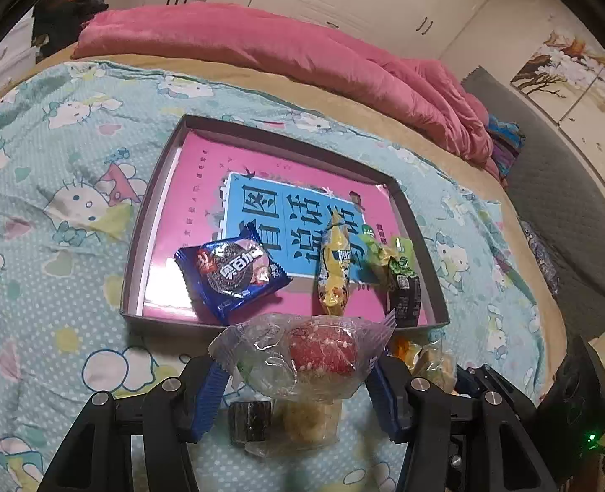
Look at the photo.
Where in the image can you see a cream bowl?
No cream bowl visible.
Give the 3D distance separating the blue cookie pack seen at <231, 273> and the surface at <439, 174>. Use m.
0.590 m.
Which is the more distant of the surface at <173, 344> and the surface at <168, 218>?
The surface at <168, 218>.
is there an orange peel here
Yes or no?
No.
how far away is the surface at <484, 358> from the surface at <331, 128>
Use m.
0.447 m.
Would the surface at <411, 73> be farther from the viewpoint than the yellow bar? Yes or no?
Yes.
